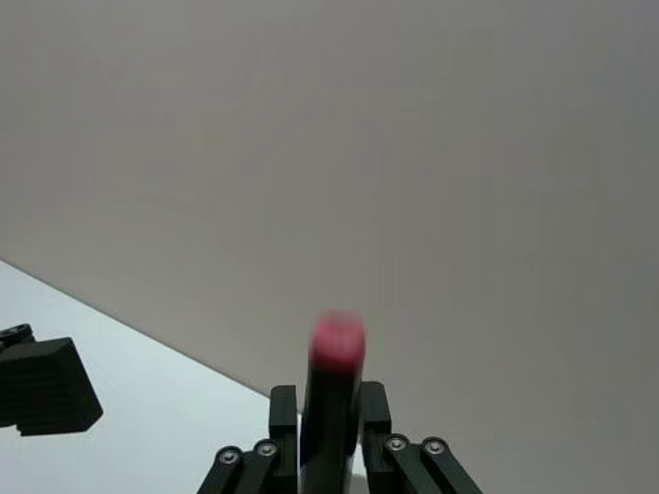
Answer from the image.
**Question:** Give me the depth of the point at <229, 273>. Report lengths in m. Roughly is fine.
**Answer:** 0.49 metres

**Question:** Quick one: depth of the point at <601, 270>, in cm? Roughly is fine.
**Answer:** 31 centimetres

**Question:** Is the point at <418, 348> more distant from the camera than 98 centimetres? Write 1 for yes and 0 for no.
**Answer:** 0

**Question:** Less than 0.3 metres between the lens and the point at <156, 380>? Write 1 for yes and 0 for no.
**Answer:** 0

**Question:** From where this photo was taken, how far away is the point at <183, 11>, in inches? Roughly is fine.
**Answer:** 17 inches

